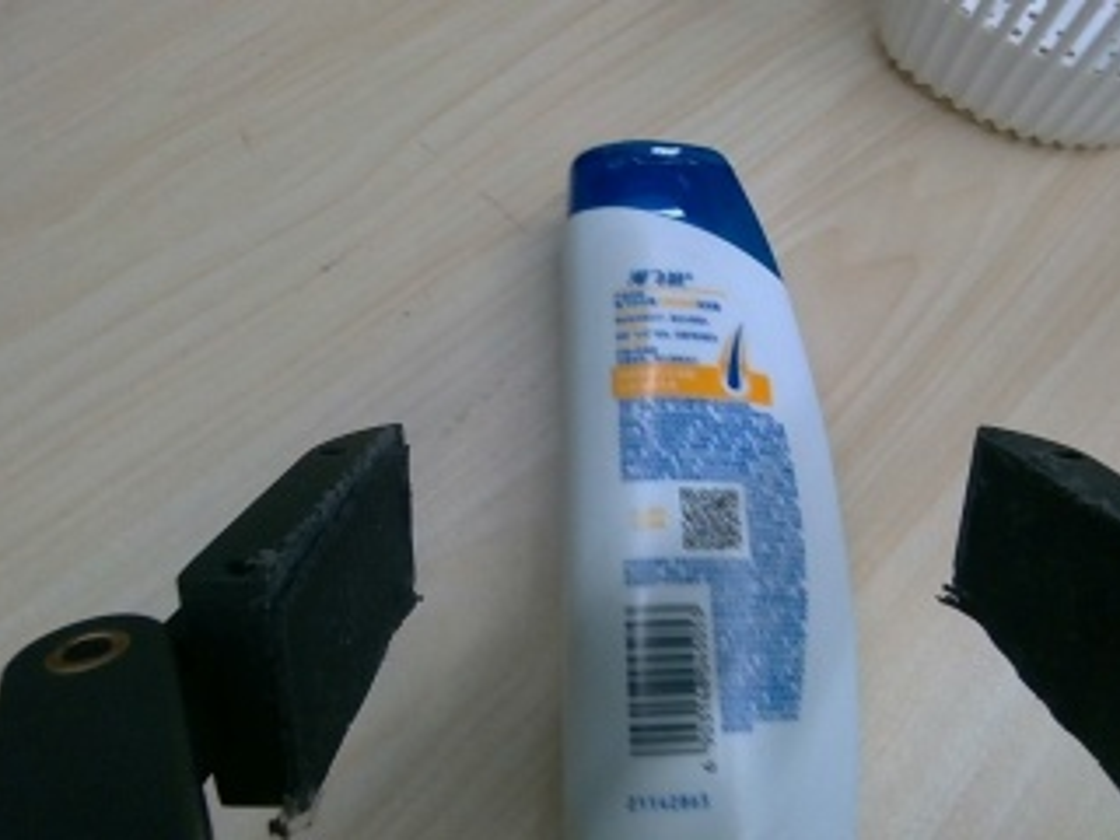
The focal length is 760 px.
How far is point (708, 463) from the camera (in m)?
0.153
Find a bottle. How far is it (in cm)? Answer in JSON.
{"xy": [708, 705], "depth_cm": 13.8}
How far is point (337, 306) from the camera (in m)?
0.202
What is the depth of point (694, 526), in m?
0.148
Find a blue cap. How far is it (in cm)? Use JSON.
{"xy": [673, 180], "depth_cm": 18.2}
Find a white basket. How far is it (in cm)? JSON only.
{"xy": [1076, 71], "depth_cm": 21.0}
